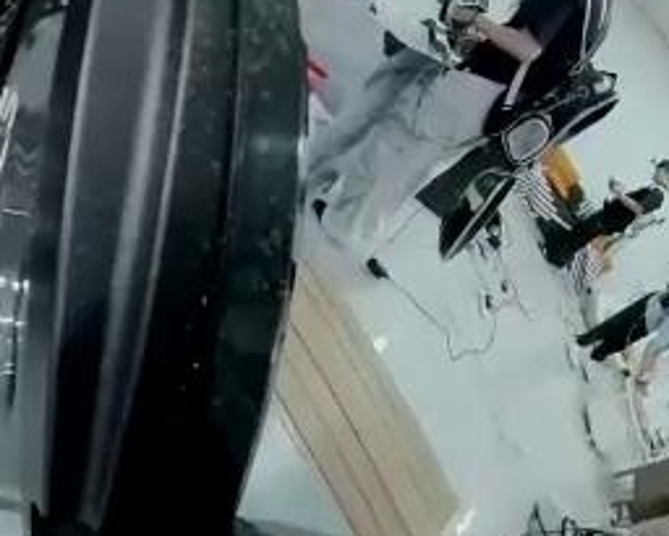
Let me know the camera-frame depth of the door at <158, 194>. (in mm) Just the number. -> 73
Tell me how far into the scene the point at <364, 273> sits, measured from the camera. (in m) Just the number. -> 1.90
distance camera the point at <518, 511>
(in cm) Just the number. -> 187
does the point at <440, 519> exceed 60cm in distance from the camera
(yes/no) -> Yes
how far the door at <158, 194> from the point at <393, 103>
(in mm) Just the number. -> 1625
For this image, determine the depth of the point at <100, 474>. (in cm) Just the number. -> 7
